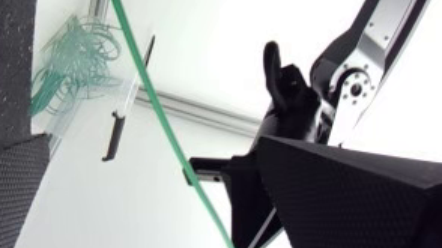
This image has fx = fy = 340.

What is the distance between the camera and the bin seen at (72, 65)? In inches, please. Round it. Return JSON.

{"answer_in": 20}

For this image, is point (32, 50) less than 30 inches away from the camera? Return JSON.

{"answer": true}

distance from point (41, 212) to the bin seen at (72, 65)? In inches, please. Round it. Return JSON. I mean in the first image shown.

{"answer_in": 13}

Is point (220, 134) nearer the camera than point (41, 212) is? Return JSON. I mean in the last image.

{"answer": false}

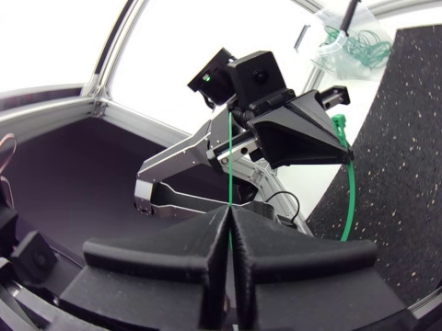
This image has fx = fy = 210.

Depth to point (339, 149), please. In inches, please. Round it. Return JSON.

{"answer_in": 4}

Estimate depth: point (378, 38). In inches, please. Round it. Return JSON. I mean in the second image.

{"answer_in": 13}

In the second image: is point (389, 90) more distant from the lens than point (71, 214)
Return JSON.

{"answer": false}

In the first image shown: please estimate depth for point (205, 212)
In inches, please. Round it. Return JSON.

{"answer_in": 32}

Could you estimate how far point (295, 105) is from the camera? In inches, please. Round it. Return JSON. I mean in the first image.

{"answer_in": 13}

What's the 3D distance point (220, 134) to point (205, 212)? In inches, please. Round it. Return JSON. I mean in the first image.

{"answer_in": 11}

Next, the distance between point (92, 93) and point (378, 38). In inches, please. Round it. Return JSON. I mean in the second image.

{"answer_in": 38}

